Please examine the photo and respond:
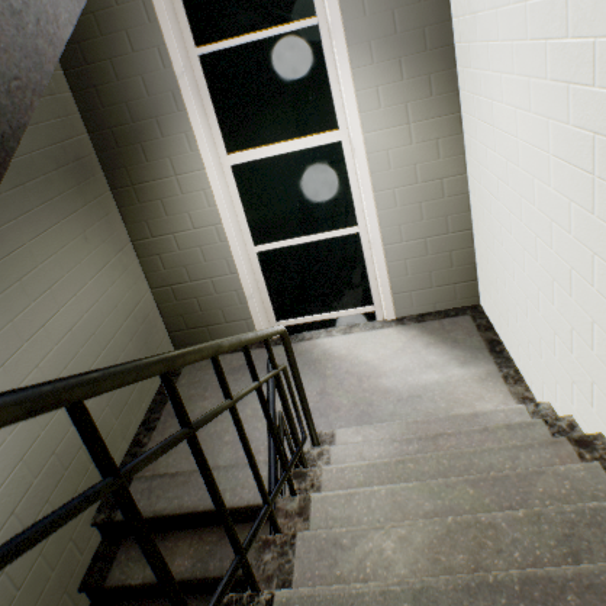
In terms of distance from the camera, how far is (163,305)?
452cm

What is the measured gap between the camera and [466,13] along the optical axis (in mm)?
2812

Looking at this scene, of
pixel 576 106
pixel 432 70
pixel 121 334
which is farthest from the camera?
pixel 121 334

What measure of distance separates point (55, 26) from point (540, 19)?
74.9 inches

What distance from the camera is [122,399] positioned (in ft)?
12.3

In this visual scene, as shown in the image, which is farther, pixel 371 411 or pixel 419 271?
pixel 419 271

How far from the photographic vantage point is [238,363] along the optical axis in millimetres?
4395

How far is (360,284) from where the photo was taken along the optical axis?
4.50m

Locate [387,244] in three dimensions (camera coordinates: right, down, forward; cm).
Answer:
(75, -54, 407)

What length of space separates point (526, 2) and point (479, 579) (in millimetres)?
2231

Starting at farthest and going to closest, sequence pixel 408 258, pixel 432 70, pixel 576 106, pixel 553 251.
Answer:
pixel 408 258 → pixel 432 70 → pixel 553 251 → pixel 576 106

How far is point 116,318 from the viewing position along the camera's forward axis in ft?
12.5

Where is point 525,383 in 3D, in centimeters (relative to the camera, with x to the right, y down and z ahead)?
(156, 54, 337)

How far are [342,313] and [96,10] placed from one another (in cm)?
332

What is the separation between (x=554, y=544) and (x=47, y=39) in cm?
199

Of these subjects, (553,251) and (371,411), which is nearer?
(553,251)

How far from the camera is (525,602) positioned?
1.29 meters

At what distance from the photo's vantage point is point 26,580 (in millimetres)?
2671

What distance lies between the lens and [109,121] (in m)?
3.65

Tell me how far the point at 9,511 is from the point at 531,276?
3159 mm

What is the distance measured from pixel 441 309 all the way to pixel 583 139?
271cm

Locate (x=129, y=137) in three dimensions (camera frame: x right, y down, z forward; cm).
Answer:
(-145, -139, 371)

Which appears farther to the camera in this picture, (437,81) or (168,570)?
(437,81)
